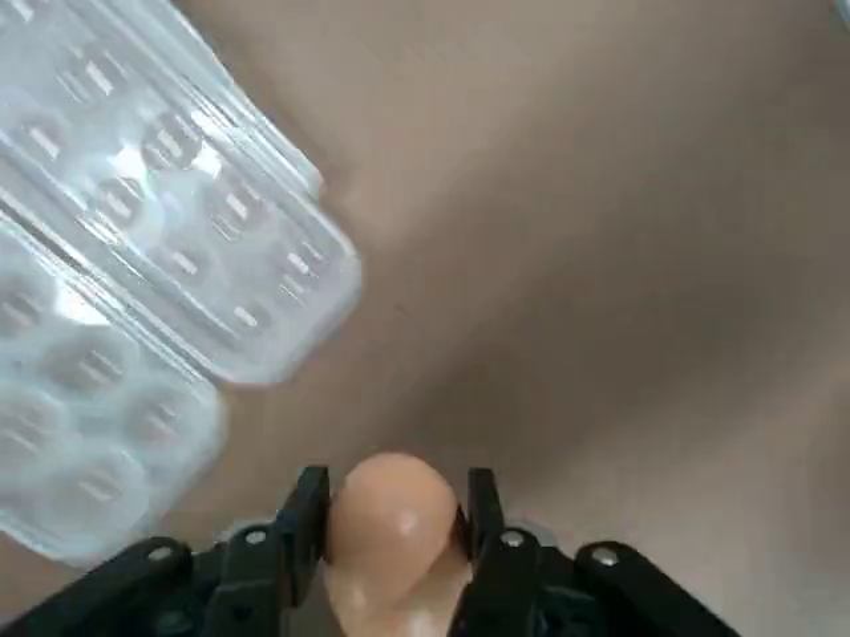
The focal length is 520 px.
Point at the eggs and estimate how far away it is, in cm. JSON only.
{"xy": [395, 510], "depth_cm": 13.2}
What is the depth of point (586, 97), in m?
0.297
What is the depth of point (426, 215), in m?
0.304
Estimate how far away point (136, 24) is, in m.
0.247
